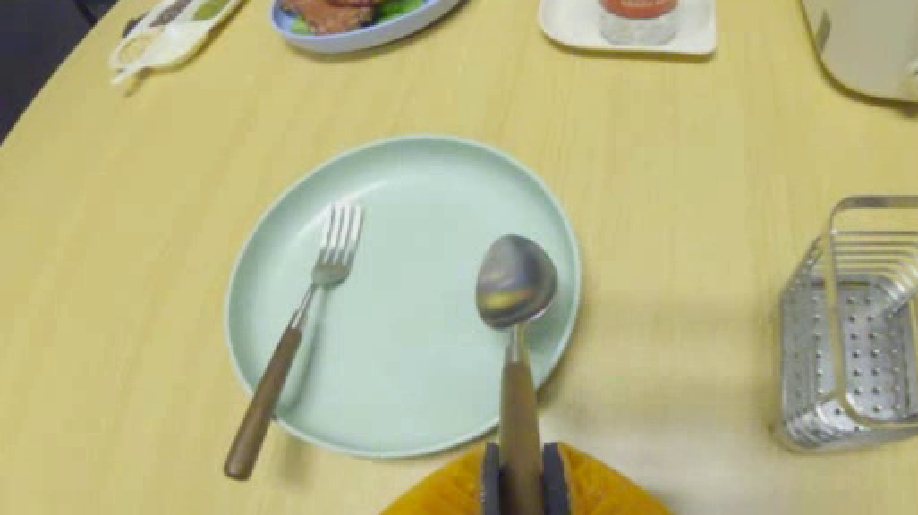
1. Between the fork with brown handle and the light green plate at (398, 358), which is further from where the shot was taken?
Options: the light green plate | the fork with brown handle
the fork with brown handle
